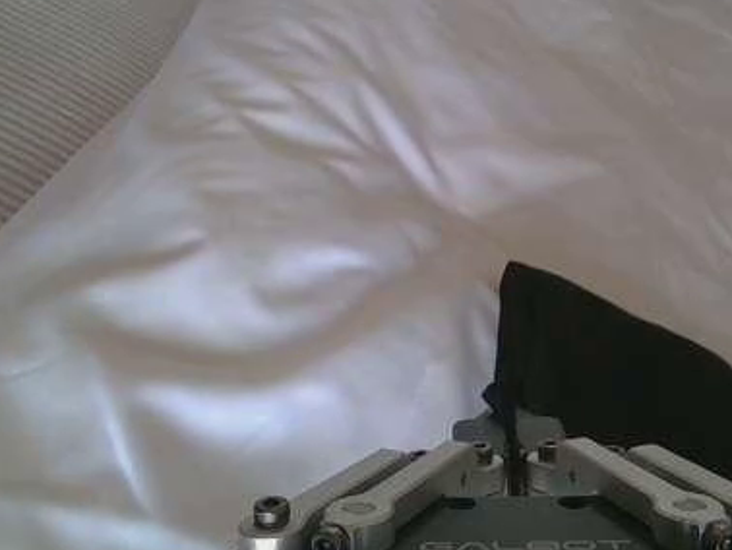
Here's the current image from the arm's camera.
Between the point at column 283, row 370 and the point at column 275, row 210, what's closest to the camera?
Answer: point at column 283, row 370
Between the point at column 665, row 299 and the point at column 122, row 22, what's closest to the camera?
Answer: point at column 665, row 299
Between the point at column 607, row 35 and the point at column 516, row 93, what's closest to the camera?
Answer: point at column 516, row 93
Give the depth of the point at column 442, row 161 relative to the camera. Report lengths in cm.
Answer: 46.9
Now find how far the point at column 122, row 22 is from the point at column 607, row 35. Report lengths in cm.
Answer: 46.2
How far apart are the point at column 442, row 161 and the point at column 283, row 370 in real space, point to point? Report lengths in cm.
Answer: 20.7
